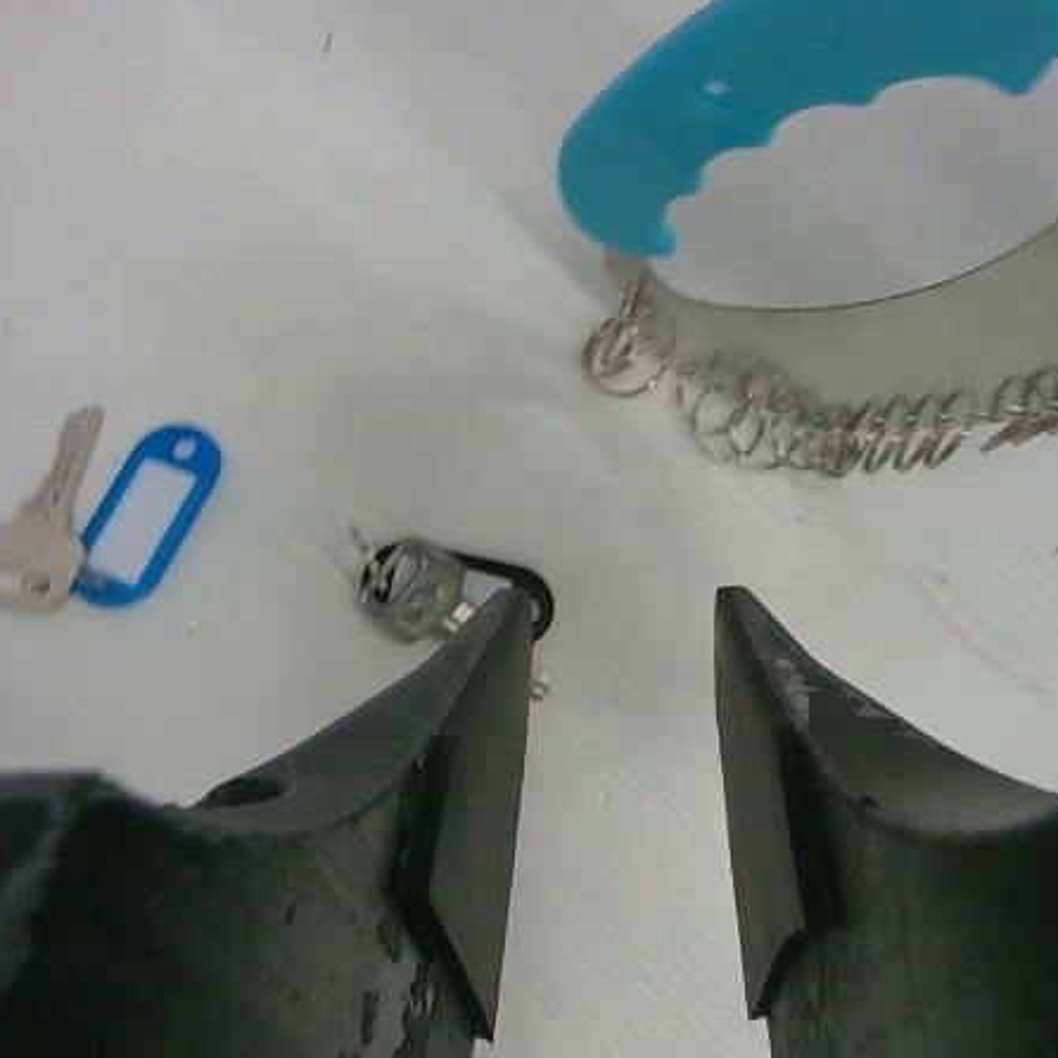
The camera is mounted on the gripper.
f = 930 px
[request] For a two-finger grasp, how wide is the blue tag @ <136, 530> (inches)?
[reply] 0.9 inches.
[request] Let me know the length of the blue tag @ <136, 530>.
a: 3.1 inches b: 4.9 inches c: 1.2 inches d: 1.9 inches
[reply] d
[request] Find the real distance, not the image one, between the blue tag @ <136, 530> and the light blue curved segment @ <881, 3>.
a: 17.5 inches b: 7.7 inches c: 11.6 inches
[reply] b
